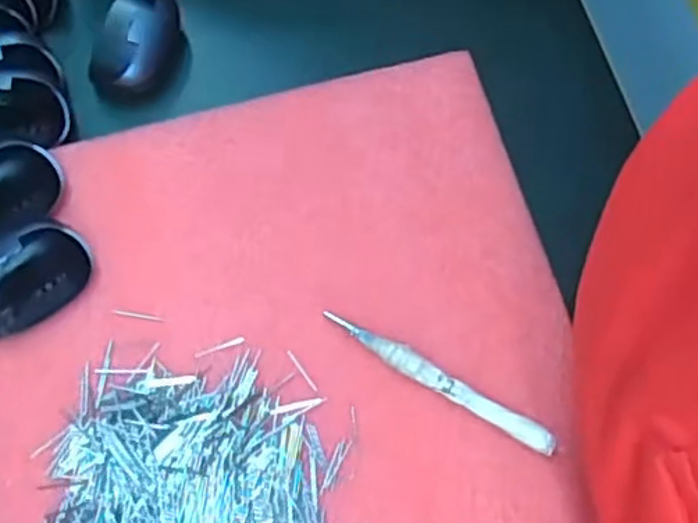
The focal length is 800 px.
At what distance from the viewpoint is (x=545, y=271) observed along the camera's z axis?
1.195 feet

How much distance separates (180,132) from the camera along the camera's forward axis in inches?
15.10

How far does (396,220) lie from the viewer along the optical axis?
0.373 metres

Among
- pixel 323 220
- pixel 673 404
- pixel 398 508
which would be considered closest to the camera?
pixel 673 404

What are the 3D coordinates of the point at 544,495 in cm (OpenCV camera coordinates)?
(8.2, 9.8, 33.5)

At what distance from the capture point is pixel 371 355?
352mm

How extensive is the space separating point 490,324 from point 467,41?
147 millimetres

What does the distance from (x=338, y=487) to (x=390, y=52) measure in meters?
0.217

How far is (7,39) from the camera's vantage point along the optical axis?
0.377 m

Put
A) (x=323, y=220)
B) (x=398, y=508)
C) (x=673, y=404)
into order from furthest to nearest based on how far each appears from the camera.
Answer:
1. (x=323, y=220)
2. (x=398, y=508)
3. (x=673, y=404)

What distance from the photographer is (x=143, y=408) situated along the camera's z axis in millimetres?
340

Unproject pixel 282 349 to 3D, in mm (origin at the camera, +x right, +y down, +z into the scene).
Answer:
(-29, 39, 353)

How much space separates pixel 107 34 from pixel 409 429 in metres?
0.230

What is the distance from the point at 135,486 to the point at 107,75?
188 millimetres

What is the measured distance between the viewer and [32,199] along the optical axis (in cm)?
36.7

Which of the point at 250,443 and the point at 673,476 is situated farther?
the point at 250,443

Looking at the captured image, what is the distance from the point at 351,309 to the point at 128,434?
4.24 inches

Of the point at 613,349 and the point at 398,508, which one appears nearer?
the point at 613,349

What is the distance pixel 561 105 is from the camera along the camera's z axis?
399 millimetres

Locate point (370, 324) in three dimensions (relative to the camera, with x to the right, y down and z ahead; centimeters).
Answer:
(1.0, 2.8, 36.0)

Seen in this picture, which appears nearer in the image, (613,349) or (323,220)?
(613,349)

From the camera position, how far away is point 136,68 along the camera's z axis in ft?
1.255

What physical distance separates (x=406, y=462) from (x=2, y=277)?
0.190 meters
